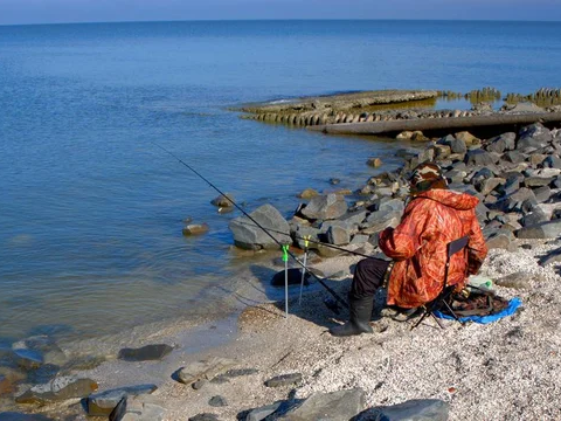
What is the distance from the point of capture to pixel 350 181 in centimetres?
1764

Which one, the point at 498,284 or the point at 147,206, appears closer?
the point at 498,284

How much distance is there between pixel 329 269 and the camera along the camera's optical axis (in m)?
10.5

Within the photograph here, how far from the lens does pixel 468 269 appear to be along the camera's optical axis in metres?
7.48

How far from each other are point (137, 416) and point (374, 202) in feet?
27.2

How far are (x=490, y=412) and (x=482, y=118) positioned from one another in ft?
55.7

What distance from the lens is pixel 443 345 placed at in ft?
22.4

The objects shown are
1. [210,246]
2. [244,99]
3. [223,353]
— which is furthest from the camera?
[244,99]

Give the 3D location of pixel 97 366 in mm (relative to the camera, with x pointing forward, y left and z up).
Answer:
(7886, 1898, -1620)

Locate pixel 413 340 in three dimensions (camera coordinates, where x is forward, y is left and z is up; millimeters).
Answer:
(7032, -1240, -1218)

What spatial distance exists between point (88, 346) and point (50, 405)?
145cm

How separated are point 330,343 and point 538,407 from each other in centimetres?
238

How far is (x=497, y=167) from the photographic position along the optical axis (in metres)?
16.4

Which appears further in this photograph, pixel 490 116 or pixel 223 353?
pixel 490 116

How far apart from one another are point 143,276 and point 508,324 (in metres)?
5.59

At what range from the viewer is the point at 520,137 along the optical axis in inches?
767

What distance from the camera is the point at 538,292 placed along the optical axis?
25.6 feet

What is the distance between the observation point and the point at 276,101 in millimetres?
33107

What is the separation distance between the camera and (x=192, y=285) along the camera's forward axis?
10484mm

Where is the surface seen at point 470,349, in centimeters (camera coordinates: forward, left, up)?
(670, -170, -124)

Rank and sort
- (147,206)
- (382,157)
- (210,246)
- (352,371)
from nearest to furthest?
(352,371), (210,246), (147,206), (382,157)

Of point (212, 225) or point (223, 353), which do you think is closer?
point (223, 353)

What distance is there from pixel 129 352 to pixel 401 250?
3289 millimetres
